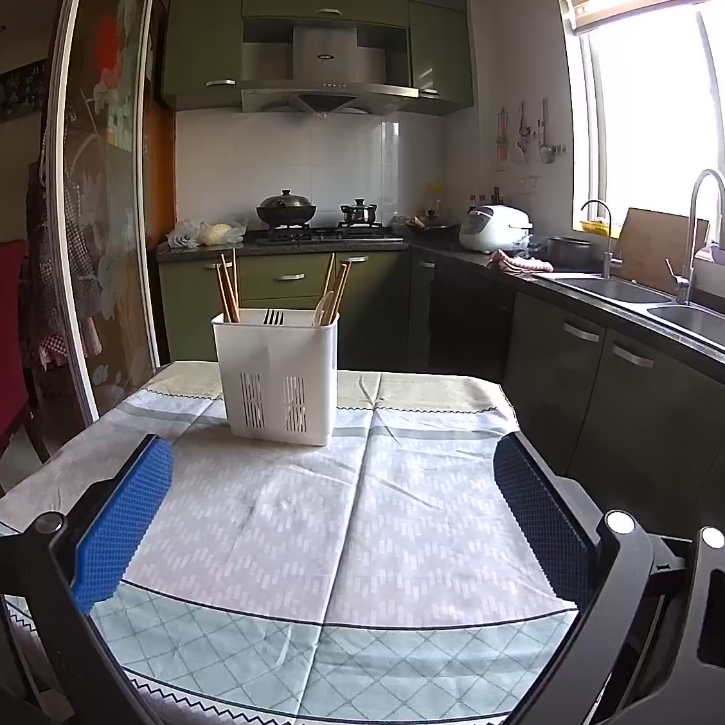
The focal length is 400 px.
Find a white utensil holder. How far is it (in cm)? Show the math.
Pixel: (276, 369)
Edge pixels: (221, 375), (336, 377)
Span in pixels = √((336 − 221)² + (377 − 375)²) = 115 px
Real span ≈ 14.0 cm
Distance from the camera = focal length × real span / span in pixels = 400 × 14.0 / 115 = 48.7 cm
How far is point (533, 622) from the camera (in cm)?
21.7
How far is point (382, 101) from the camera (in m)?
1.926
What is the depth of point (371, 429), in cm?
51.1
